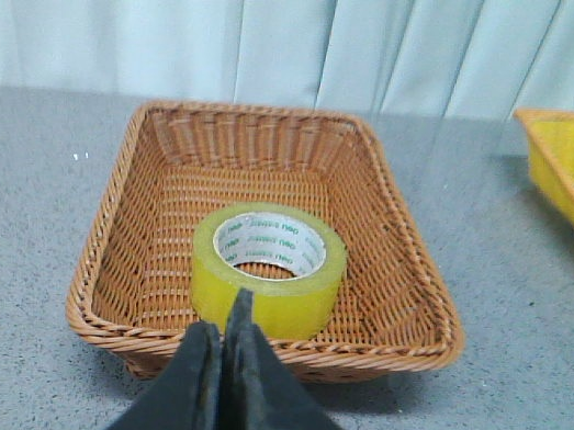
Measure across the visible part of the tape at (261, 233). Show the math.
Real size: about 10.0 cm
Opposite edges: (192, 259), (340, 280)
Apparent size = sqrt((340 - 192)^2 + (280 - 259)^2) = 149 px
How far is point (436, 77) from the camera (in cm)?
74.7
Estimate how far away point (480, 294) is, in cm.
46.3
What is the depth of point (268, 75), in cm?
72.4
